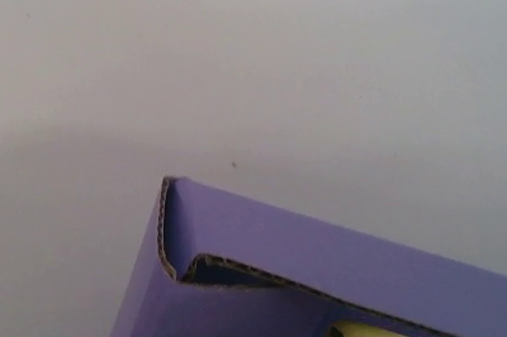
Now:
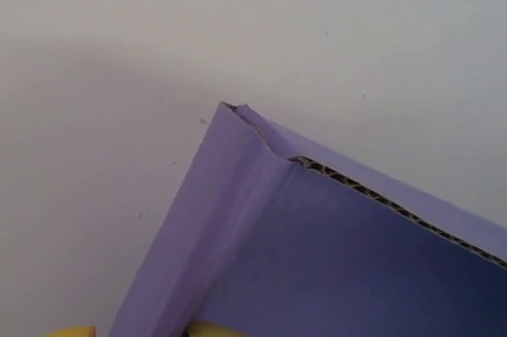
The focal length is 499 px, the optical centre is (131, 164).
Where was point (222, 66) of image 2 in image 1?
[255, 117]
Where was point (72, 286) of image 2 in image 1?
[102, 289]
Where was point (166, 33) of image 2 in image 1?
[206, 87]
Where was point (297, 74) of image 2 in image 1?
[327, 128]
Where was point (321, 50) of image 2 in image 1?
[353, 108]
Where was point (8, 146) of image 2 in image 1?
[61, 168]
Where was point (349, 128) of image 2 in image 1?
[377, 180]
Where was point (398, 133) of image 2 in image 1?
[430, 189]
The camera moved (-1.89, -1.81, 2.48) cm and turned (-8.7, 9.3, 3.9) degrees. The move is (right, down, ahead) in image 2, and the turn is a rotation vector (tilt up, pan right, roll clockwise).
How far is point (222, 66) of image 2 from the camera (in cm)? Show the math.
Match in image 1: (255, 117)
Lens distortion: small
Corrected for the turn = (255, 117) rotated by (8.7, -9.3, -3.9) degrees = (168, 35)
Shift in x = 168 − 222 = -54 px
Pixels from centre = 168 − 131 = 37 px
Depth = (focal length × move right − pixels from centre × move ahead) / shift = (499 × (-1.89) − 37 × 2.48) / (-54) = (-943.11 − 91.76) / (-54) = -1034.87 / (-54) = 19.2 cm
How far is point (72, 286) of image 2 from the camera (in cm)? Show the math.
Match in image 1: (102, 289)
Lens distortion: small
Corrected for the turn = (102, 289) rotated by (8.7, -9.3, -3.9) degrees = (27, 217)
Shift in y = 217 − 286 = -69 px
Pixels from centre = 217 − 164 = 53 px
Depth = (focal length × move down − pixels from centre × move ahead) / shift = (499 × (-1.81) − 53 × 2.48) / (-69) = (-903.19 − 131.44) / (-69) = -1034.63 / (-69) = 15.0 cm
